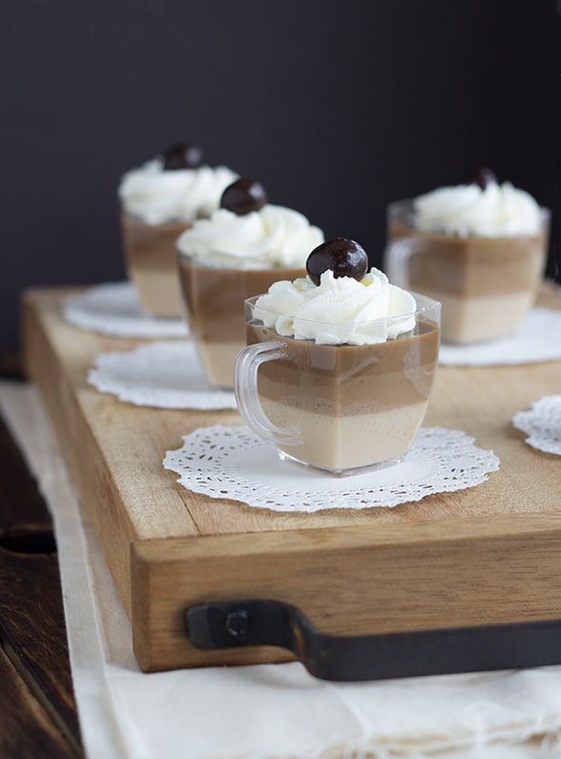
estimated width of the dessert in glass cup at pixel <338, 364>: 6.1 cm
the white paper doily at pixel <318, 490> span: 10.6 cm
length of the glass mug rim at pixel <379, 320>: 6.3 cm
the dark coffee layer at pixel <349, 372> maximum length: 5.5 cm
distance the dark coffee layer at pixel <349, 372> to the white paper doily at pixel <318, 490>: 3.9 cm
